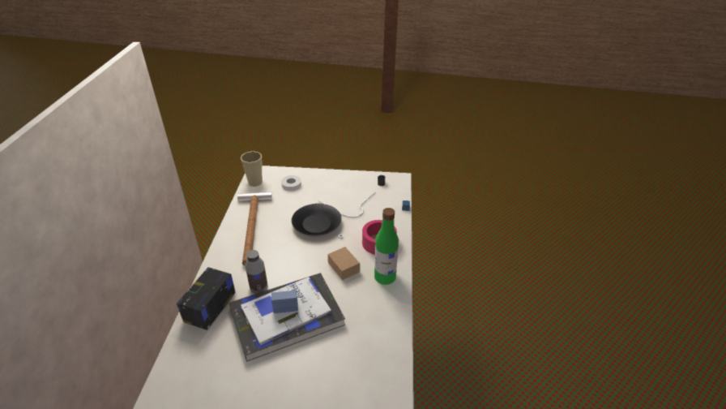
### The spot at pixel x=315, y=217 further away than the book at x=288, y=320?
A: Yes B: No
A

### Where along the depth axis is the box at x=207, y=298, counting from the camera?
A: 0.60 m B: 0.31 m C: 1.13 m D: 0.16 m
C

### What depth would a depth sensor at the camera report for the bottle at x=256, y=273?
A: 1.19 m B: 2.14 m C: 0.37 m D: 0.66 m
A

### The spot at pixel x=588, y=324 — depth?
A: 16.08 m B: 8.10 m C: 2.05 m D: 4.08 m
C

